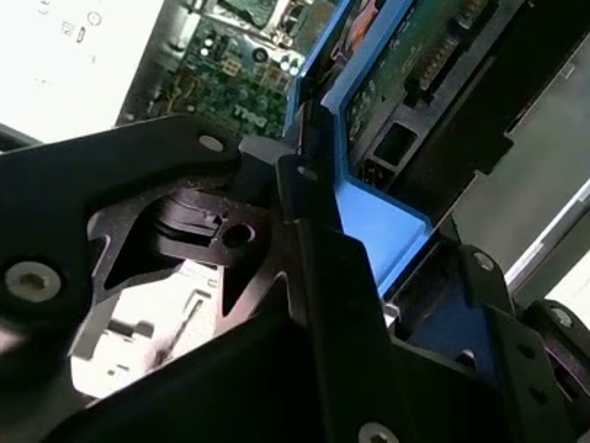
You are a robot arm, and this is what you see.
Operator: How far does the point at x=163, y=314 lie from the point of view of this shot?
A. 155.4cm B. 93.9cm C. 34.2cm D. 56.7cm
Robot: D
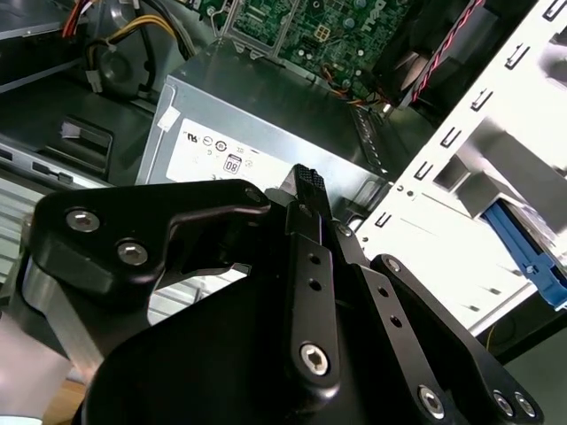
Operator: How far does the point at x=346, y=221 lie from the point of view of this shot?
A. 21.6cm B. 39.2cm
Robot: A
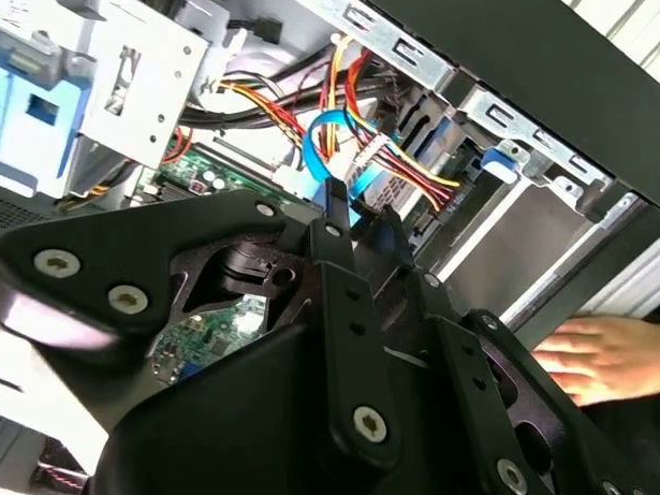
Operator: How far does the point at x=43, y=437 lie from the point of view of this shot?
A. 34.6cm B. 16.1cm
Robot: A
